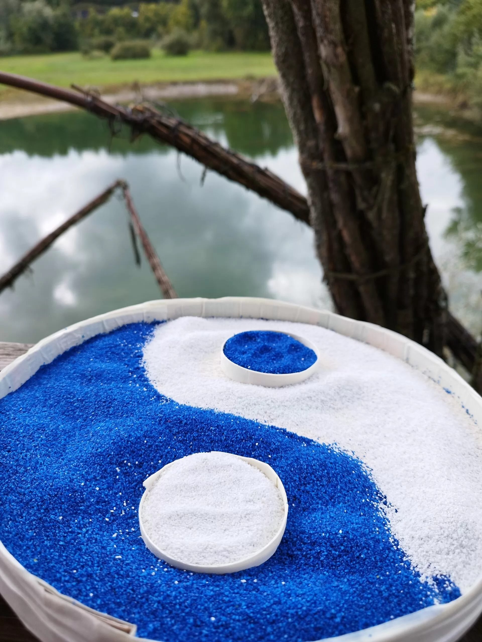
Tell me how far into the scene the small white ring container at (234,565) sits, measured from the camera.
46.1 cm.
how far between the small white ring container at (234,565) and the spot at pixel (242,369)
20.8 cm.
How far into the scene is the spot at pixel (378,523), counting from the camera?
49.9 cm.
